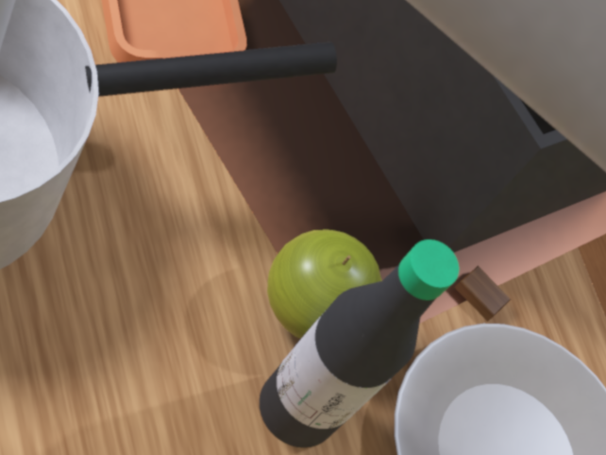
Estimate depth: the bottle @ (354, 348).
78.3 centimeters
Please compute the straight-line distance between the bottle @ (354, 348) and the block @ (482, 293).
24.9 centimeters
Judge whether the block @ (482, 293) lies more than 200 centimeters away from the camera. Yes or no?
no
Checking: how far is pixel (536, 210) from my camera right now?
104.5 centimeters
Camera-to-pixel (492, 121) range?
91.6 centimeters
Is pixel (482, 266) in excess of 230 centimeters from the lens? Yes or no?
no
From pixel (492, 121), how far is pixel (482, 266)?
16.0 centimeters
